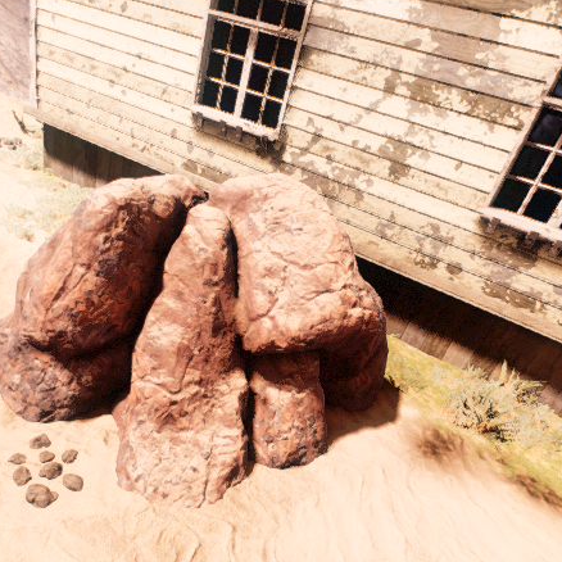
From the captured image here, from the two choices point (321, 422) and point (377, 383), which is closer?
point (321, 422)

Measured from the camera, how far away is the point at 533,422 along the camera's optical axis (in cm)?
446

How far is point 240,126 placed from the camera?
5.56 metres

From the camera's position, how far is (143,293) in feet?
9.89

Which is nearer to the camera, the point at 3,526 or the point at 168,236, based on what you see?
the point at 3,526

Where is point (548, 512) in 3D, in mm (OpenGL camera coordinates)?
(2289, -1989, -3376)

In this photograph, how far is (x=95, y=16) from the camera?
6280 mm

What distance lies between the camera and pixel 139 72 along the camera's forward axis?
617 cm

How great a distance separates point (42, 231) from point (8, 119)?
270 inches

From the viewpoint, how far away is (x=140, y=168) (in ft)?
22.2

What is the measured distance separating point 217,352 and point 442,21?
4002mm

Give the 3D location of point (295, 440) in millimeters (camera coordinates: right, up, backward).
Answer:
(114, -1242, -3073)

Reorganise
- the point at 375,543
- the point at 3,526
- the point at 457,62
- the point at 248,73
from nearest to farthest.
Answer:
the point at 3,526
the point at 375,543
the point at 457,62
the point at 248,73

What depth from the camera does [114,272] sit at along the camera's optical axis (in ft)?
9.14

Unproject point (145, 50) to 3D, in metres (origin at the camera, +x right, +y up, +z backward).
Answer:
(-1.90, 3.19, -6.04)

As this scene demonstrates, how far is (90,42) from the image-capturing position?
6453 mm

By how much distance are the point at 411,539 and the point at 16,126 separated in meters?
11.8

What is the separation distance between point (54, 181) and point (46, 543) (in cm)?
657

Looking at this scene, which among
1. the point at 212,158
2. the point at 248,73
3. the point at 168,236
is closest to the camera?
the point at 168,236

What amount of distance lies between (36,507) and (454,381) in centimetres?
439

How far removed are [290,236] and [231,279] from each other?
2.04 feet

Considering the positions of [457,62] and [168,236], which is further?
[457,62]

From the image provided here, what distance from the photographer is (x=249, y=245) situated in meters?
3.34
